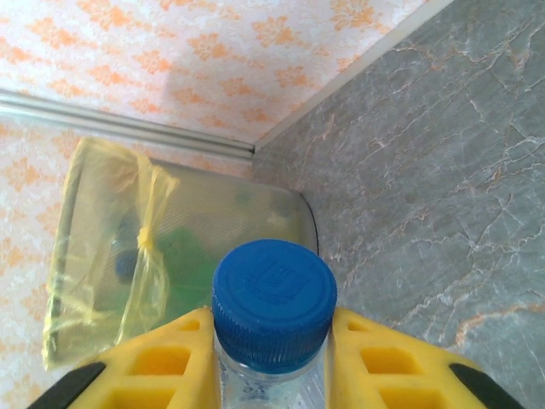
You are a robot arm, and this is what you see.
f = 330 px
Please report the distance between the lens and pixel (159, 112). [centimetres]
61.8 cm.

the depth at pixel (411, 94) (centimetres)?
31.7 cm.

What depth does the camera see pixel (348, 284) at (centimetres)?
36.6 cm.

